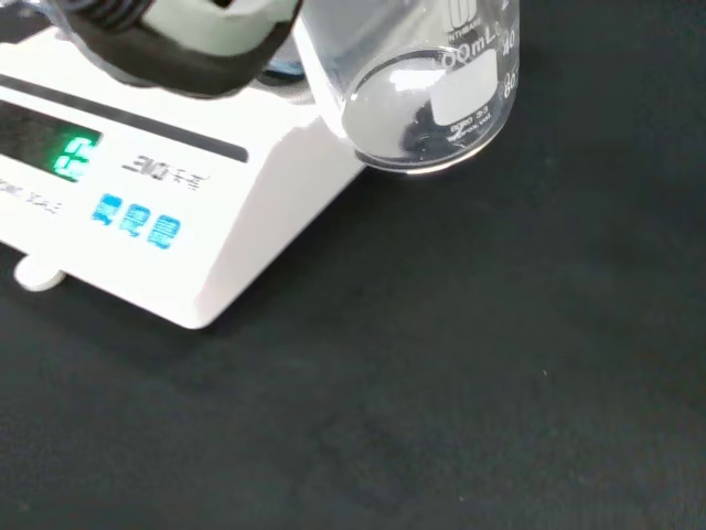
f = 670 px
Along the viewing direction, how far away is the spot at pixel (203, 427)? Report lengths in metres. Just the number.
0.248
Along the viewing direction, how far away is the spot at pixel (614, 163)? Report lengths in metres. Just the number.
0.341
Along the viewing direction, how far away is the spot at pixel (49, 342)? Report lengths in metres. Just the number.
0.283
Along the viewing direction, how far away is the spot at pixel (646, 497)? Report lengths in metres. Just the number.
0.219
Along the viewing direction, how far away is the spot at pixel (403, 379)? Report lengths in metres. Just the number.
0.257
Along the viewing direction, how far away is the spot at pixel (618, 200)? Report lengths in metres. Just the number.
0.320
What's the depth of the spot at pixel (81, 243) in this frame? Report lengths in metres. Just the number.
0.285
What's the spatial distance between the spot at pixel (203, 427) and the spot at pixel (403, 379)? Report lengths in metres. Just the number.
0.076
